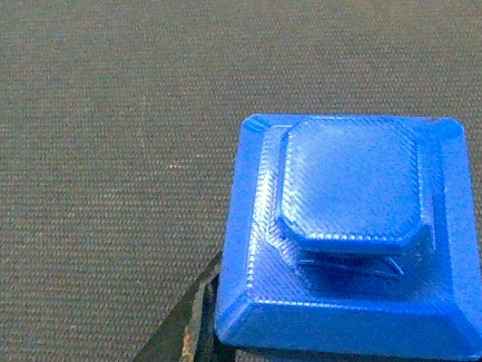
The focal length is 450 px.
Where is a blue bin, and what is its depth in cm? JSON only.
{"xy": [351, 268], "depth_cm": 6.7}
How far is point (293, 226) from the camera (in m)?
0.065
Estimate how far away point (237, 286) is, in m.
0.070
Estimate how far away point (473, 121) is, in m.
0.170
